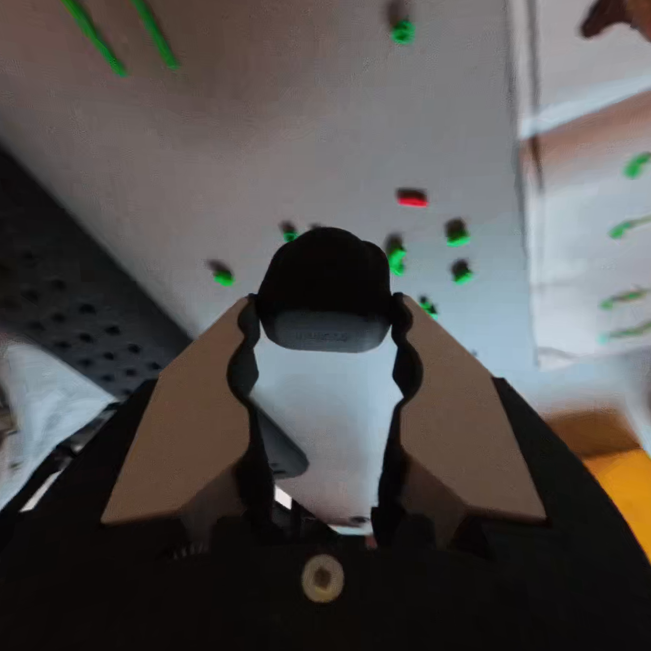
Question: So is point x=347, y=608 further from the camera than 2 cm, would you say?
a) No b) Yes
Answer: b

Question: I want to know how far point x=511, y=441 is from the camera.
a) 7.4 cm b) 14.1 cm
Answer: a

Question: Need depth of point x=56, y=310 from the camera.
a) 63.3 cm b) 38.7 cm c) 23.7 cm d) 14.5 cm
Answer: c

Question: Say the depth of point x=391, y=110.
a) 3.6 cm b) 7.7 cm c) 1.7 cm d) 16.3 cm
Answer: d

